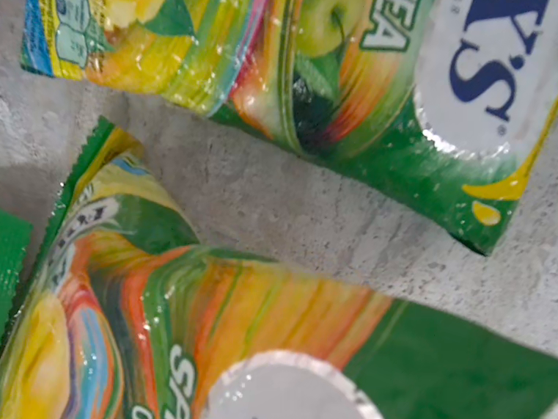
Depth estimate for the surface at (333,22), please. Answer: Approximately 14 cm.
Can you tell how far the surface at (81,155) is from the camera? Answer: Approximately 16 cm.
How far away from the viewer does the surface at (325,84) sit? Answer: Approximately 14 cm.
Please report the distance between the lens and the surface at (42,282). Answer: Approximately 14 cm.
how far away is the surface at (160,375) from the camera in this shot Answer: Approximately 10 cm.
